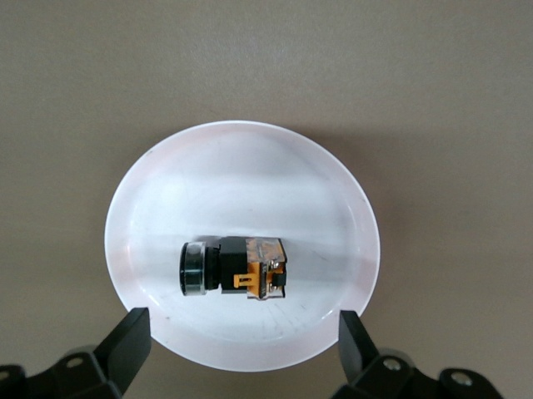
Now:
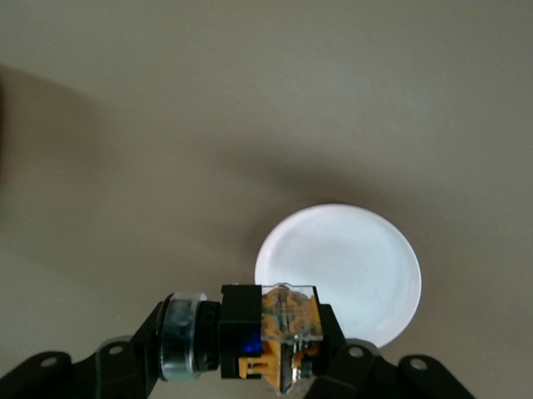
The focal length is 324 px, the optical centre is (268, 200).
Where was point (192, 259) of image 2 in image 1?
[31, 299]
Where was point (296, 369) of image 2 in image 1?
moved
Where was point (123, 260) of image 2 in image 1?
out of view
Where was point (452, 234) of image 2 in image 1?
[395, 114]
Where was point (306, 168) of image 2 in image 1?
[126, 89]
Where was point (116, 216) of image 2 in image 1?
out of view
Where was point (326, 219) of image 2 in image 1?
[190, 163]
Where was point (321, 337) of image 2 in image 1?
on the gripper
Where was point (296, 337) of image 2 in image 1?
moved
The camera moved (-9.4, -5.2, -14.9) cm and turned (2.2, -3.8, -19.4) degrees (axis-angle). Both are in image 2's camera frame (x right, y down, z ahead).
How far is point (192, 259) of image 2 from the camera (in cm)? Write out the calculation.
Match in image 1: (31, 299)
Lens distortion: small
Without the rotation = (31, 299) rotated by (-2.2, 3.8, 19.4) degrees = (40, 230)
Disparity in x = 40 - 192 = -152 px
Pixels from centre = 40 - 268 = -228 px
Depth = (focal length * move right - pixels from centre * move ahead) / disparity = (324 * (-9.4) - (-228) * (-14.9)) / (-152) = (-3045.6 - 3397.2) / (-152) = -6442.8 / (-152) = 42.4 cm
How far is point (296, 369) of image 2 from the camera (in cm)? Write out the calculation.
Match in image 1: it moved, so can't triangulate
Depth by eye ~ 12.0 cm
